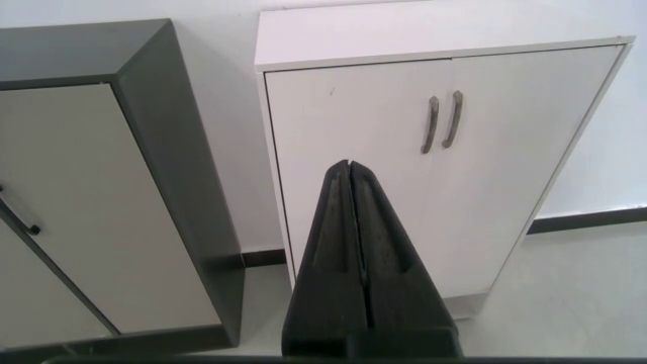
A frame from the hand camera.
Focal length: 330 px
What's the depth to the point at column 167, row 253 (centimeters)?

About 62.6 centimeters

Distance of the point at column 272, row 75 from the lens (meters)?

About 0.431 meters

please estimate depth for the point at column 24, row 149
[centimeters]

About 46.3 centimeters

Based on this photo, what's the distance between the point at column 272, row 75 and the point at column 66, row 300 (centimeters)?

About 66.2 centimeters

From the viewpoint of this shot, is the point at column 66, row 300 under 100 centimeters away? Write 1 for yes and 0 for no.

1

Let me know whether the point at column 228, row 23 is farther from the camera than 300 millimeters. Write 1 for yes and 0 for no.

1

